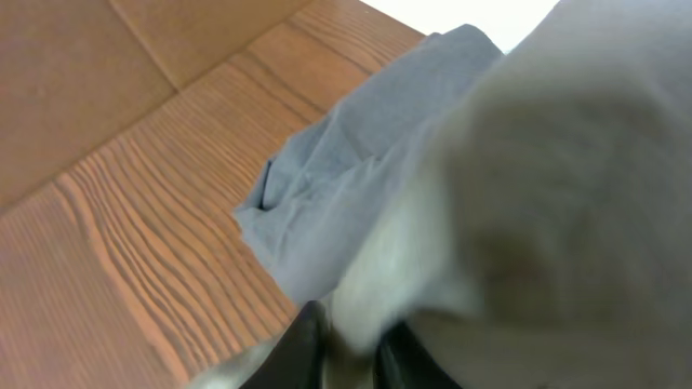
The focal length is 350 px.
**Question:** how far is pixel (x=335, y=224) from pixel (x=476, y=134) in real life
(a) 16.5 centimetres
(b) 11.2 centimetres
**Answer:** (b)

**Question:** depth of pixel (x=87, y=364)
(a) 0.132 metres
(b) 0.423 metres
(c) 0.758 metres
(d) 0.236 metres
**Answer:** (d)

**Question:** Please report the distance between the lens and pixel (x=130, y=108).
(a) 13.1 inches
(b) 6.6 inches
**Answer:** (a)

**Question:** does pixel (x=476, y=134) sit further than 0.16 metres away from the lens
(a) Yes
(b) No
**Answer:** (a)

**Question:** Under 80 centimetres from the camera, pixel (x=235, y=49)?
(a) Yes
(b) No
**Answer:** (a)

